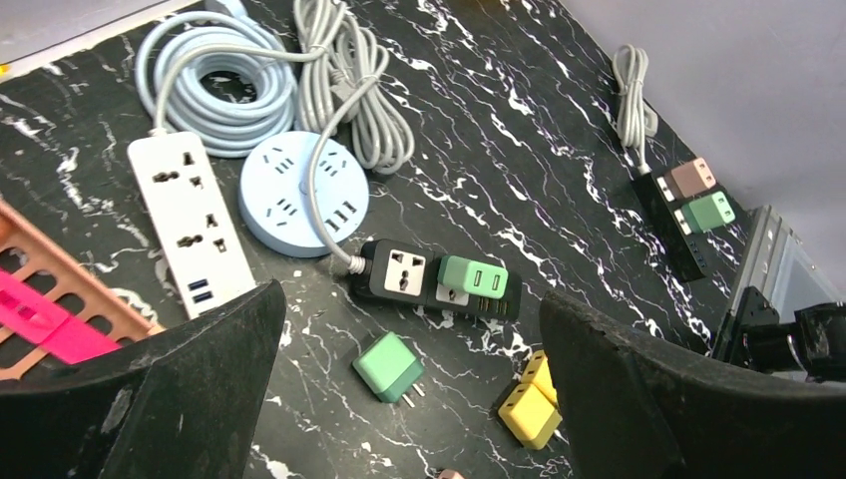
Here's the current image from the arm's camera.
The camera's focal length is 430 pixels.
**Question:** After exchanging the two side halves of this picture, would the left half contain the white adapter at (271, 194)?
a) no b) yes
**Answer:** a) no

**Question:** Suppose the image is rotated so its right edge becomes the top edge. Would the green cube at (477, 278) be above or below the white power strip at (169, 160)?
a) below b) above
**Answer:** b) above

**Question:** Splitting the photo into two halves along a vertical line through the gripper, is the white power strip found in the right or left part?
a) left b) right
**Answer:** a) left

**Question:** With 12 o'clock as straight ahead, which is closer to the direction of the white adapter for a viewer at the camera looking where it looks: 9 o'clock or 3 o'clock?
a) 3 o'clock b) 9 o'clock
**Answer:** b) 9 o'clock

